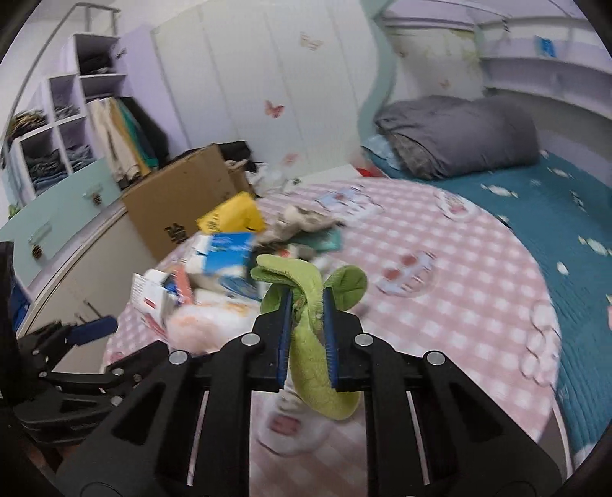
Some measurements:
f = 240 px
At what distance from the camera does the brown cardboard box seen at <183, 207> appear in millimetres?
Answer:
862 mm.
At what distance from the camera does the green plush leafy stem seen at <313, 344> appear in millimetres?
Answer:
98 mm.
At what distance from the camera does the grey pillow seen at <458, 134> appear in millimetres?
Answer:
793 mm.
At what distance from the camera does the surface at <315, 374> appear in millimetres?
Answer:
93 mm.
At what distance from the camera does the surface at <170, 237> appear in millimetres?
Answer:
932 mm.
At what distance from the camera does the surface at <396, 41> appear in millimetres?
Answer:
1049 mm.
